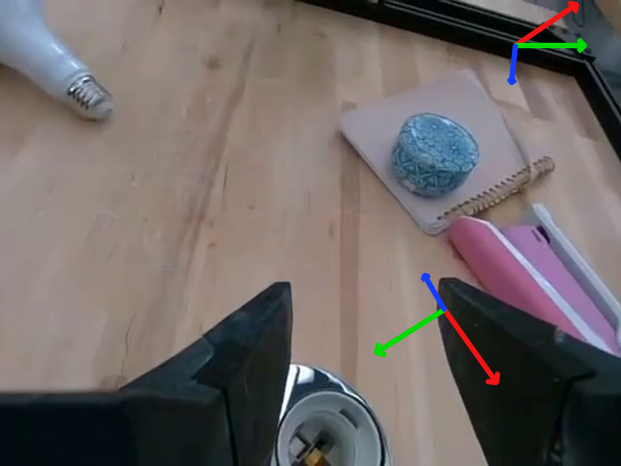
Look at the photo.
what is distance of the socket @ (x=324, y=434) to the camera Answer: 21.8 cm
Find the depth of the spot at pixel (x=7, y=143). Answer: 27.3 cm
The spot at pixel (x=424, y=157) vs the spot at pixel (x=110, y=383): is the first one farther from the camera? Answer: yes
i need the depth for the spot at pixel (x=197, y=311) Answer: 24.0 cm
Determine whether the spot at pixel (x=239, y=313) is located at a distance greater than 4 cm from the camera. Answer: yes
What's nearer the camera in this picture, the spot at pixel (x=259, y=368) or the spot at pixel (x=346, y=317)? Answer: the spot at pixel (x=259, y=368)
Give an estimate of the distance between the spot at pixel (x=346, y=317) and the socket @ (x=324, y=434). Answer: 6.9 cm
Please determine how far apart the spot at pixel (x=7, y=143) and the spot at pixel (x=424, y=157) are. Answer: 27.4 cm
